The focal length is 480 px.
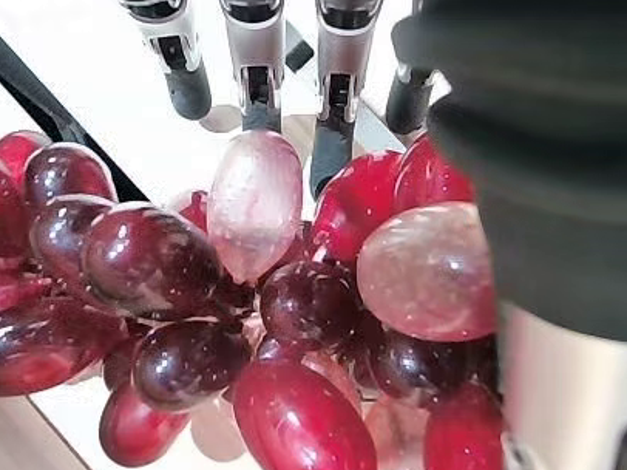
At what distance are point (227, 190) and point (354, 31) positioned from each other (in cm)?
5.7

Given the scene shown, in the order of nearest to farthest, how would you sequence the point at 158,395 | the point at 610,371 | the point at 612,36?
the point at 612,36, the point at 610,371, the point at 158,395

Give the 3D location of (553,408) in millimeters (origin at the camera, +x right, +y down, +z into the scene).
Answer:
(31, 22, 63)

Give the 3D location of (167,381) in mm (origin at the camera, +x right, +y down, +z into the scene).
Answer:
(-31, 31, 104)

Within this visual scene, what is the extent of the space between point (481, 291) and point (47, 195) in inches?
3.87

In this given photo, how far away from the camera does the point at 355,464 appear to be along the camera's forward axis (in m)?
0.101

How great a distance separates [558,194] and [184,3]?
10.2 cm

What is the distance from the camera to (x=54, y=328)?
0.119m

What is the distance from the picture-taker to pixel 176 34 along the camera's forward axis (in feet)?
0.377

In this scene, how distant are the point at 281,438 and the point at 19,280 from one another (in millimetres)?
76

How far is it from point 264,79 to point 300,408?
0.090 metres

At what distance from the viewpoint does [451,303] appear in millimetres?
83

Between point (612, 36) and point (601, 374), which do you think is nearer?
point (612, 36)

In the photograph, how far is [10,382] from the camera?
0.372 ft

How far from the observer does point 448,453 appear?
89mm

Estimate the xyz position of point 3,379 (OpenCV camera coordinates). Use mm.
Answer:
(-73, 34, 113)

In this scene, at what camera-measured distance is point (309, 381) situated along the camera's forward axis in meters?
0.100

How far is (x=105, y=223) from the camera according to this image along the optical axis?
0.099 metres

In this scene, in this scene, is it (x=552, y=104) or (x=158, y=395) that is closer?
(x=552, y=104)

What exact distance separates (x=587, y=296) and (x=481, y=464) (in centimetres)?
4.7

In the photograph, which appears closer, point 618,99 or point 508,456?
point 618,99

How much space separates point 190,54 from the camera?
5.00 inches

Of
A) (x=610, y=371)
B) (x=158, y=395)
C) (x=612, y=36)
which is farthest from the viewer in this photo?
(x=158, y=395)
